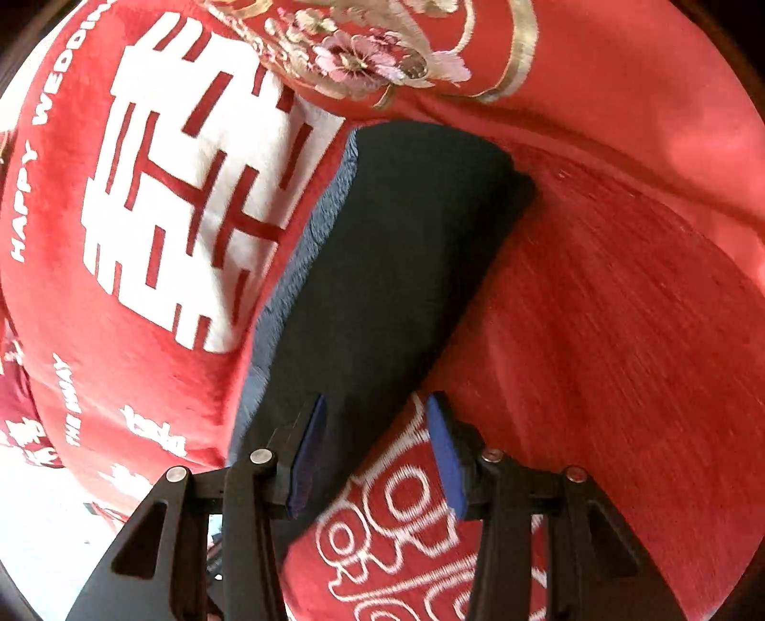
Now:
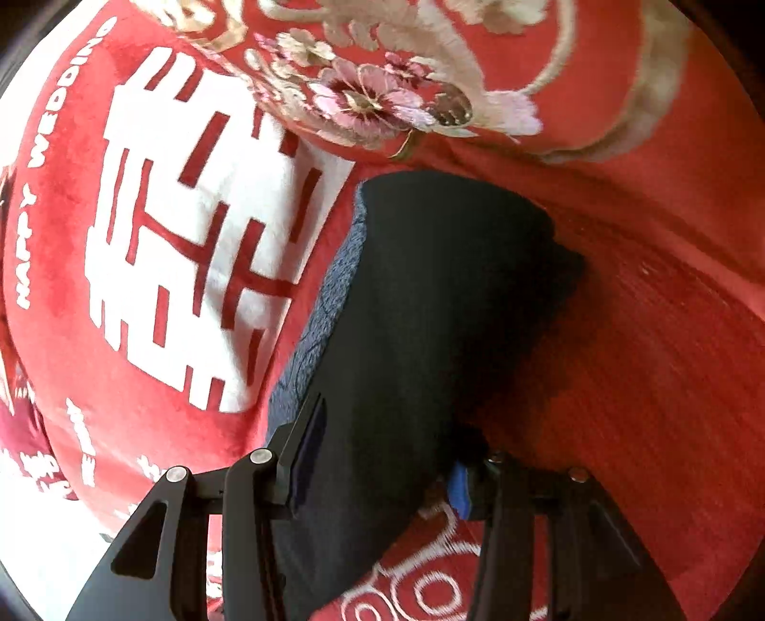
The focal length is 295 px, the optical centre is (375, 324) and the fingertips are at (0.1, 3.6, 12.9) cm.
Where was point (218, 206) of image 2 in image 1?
[217, 154]
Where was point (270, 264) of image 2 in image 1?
[260, 209]
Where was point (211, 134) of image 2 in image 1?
[214, 91]
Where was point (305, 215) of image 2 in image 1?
[295, 165]
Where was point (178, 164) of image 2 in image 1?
[182, 116]
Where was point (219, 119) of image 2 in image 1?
[223, 77]
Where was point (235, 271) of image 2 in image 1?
[229, 213]
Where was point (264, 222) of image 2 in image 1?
[258, 169]
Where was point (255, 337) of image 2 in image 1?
[242, 277]
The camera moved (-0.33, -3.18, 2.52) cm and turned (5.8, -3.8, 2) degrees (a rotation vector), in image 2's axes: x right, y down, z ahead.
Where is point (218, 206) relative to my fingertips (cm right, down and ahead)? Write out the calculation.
In image 1: (217, 154)
Lens distortion: too large to triangulate
Depth by eye ~ 22.6 cm
Right of the camera ~ -14.3 cm
Down from the camera ~ -10.9 cm
From the fingertips = (right, down, depth) - fingertips = (-14.3, -10.9, 22.6) - (0.1, 3.6, 12.9) = (-14.4, -14.5, 9.7) cm
If I closed now, would that point be between the fingertips? no
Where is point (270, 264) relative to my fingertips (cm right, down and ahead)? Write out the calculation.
In image 1: (260, 209)
Lens distortion: too large to triangulate
Depth by eye ~ 27.9 cm
Right of the camera ~ -10.6 cm
Down from the camera ~ -6.1 cm
From the fingertips = (right, down, depth) - fingertips = (-10.6, -6.1, 27.9) - (0.1, 3.6, 12.9) = (-10.7, -9.7, 15.0) cm
If I closed now, would that point be between the fingertips? no
